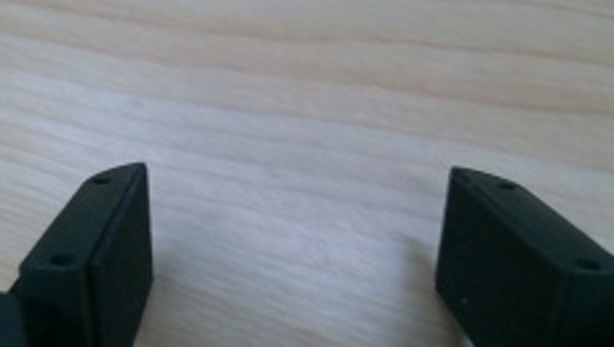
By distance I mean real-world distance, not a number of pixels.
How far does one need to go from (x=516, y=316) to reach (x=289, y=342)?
5.0 centimetres

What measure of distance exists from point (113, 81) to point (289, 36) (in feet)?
0.15

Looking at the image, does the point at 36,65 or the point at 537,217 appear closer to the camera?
the point at 537,217

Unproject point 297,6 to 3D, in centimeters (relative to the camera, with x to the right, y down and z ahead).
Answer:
(-0.3, -4.4, 15.5)

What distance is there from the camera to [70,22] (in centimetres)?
14.8

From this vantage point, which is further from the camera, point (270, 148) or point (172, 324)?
point (270, 148)

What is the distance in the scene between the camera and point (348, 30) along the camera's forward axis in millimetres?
153

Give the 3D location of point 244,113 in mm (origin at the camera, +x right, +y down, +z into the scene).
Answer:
(-15, -14, 140)

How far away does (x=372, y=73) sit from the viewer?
0.483 feet

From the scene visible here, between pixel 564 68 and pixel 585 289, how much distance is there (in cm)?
9.6

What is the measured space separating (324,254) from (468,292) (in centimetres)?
3.9

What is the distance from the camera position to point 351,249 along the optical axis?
0.13 m

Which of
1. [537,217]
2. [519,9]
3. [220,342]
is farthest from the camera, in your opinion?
[519,9]

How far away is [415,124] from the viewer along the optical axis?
14.2cm

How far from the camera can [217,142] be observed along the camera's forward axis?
0.14 meters

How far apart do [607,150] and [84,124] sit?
0.12m

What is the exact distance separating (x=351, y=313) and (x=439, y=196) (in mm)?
34

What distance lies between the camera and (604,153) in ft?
0.47

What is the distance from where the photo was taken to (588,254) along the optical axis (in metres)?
0.07

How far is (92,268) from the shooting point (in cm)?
6.7

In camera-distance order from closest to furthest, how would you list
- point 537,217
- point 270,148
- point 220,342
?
point 537,217 < point 220,342 < point 270,148

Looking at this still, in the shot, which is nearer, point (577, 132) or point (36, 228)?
point (36, 228)

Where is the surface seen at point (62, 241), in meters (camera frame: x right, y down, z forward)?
(-0.031, 0.009, 0.071)
